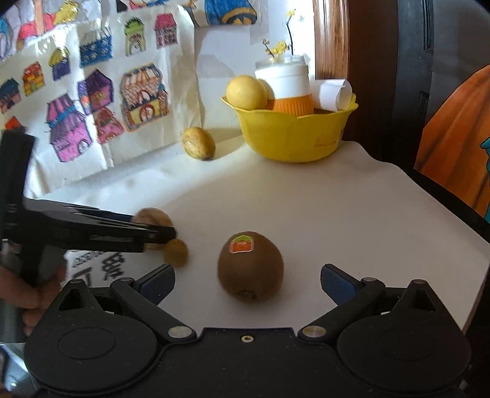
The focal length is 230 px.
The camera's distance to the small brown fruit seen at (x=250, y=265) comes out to 172 millimeters.
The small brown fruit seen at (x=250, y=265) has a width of 54 millimeters.
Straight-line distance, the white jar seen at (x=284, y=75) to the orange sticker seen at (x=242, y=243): 248 millimeters.
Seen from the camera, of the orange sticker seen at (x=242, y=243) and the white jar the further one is the white jar.
